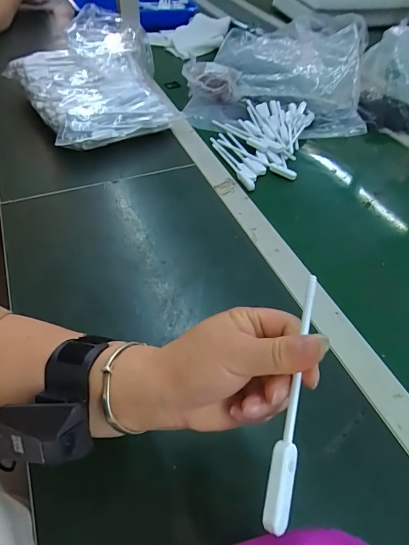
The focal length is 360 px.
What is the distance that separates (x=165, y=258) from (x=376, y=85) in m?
0.65

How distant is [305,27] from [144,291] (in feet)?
2.99

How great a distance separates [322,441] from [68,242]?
0.37 meters

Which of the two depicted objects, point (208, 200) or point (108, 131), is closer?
point (208, 200)

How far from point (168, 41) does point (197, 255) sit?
770 millimetres

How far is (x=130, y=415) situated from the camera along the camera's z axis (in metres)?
0.24

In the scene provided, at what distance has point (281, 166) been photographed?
0.58 m

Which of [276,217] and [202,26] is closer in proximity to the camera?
[276,217]

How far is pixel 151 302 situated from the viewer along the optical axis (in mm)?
400

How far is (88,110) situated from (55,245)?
0.25 m

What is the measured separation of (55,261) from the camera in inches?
17.54

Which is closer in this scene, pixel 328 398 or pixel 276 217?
pixel 328 398

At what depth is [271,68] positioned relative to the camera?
83.4 cm

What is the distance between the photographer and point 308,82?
78.2cm

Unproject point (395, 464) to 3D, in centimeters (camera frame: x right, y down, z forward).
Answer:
(16.1, 16.3, 30.2)

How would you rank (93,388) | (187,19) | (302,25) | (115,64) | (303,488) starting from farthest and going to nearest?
1. (187,19)
2. (302,25)
3. (115,64)
4. (303,488)
5. (93,388)

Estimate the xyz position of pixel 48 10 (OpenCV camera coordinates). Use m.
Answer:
(-0.514, -0.864, 1.177)

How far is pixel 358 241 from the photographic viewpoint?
486 mm

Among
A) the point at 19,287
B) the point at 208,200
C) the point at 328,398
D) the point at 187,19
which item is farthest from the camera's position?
the point at 187,19

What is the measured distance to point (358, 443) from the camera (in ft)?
1.02

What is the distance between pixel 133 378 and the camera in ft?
0.76

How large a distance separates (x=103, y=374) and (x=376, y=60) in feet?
2.70

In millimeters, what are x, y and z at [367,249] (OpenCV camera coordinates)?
(217, -31, 476)
